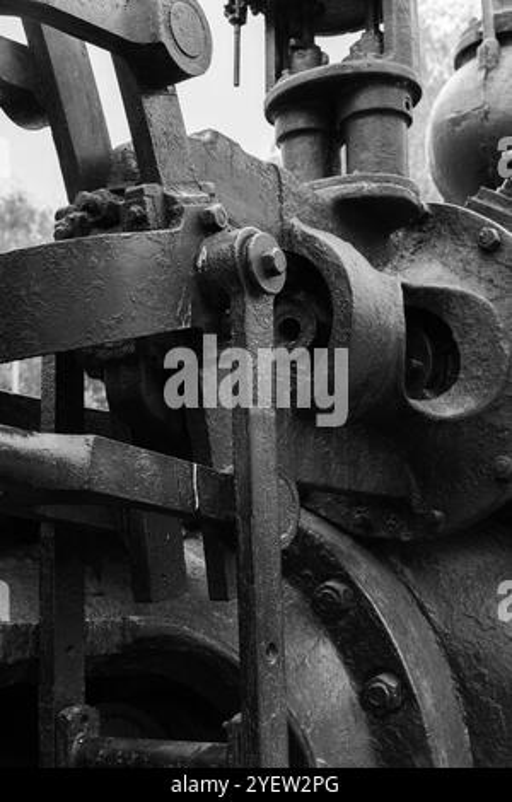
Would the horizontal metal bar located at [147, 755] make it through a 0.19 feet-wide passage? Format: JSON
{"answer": true}
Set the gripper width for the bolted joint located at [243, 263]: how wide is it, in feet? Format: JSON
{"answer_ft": 0.2}
